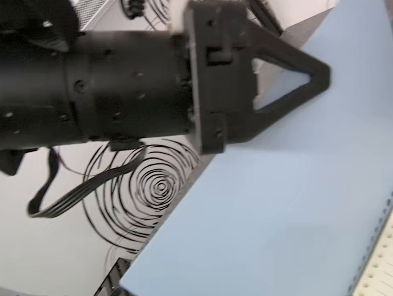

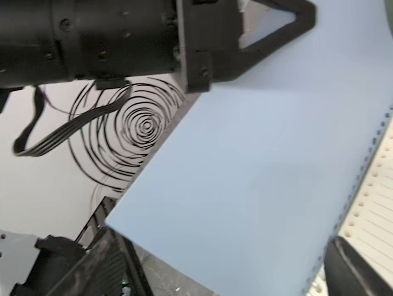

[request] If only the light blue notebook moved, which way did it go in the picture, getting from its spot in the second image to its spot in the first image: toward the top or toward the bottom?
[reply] toward the bottom
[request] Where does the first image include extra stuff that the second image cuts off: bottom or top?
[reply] top
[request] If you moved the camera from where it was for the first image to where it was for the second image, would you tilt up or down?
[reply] down
